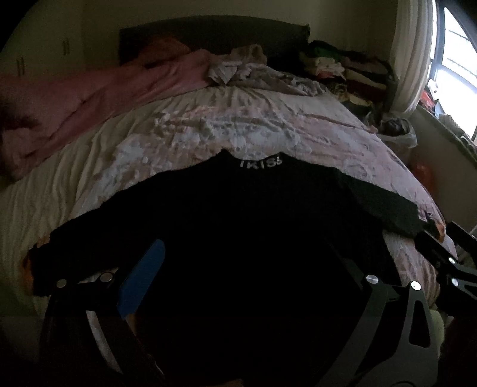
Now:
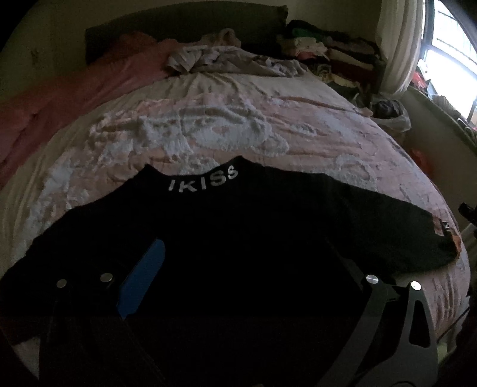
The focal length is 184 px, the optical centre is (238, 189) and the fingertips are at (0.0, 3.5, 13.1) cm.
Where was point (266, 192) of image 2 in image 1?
[299, 173]
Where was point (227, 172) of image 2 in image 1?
[276, 159]
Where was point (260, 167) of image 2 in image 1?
[295, 159]
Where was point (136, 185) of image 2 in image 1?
[216, 161]
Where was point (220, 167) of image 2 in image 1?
[272, 156]
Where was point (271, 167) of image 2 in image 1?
[301, 160]
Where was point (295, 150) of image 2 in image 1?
[316, 152]
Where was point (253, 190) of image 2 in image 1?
[292, 171]
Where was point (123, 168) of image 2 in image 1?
[201, 151]
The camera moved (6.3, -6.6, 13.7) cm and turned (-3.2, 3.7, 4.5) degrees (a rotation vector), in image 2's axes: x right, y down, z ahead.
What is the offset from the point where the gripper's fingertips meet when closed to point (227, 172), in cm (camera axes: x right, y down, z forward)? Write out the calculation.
Match in image 1: (276, 159)
Lens distortion: small
With the camera's turn undone = (276, 159) rotated by (3.2, -3.7, -4.5) degrees = (261, 146)
Shift in x = 261 - 227 = 34 px
Pixels from centre = 261 - 238 = 23 px
Depth = (focal length * move right - pixels from centre * move ahead) / shift = (184 * 6.3 - 23 * 13.7) / 34 = (1159.2 - 315.1) / 34 = 844.1 / 34 = 24.8 cm
Right of the camera = (x - centre x) * depth / focal length = (227 - 238) * 24.8 / 184 = -1.5 cm
Down from the camera = (y - centre y) * depth / focal length = (172 - 189) * 24.8 / 184 = -2.3 cm
Offset = (right, down, depth) - fingertips = (-1.5, -2.3, 24.8) - (0.0, 3.5, 13.1) = (-1.5, -5.8, 11.7) cm
Between the fingers? no
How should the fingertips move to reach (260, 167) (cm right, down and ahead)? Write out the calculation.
Match in image 1: (295, 159)
Lens distortion: too large to triangulate
Depth ≈ 25.5 cm
Right of the camera = (x - centre x) * depth / focal length = (260 - 238) * 25.5 / 184 = 3.0 cm
Down from the camera = (y - centre y) * depth / focal length = (167 - 189) * 25.5 / 184 = -3.0 cm
Offset = (right, down, depth) - fingertips = (3.0, -3.0, 25.5) - (0.0, 3.5, 13.1) = (3.0, -6.5, 12.4) cm
Between the fingers? no
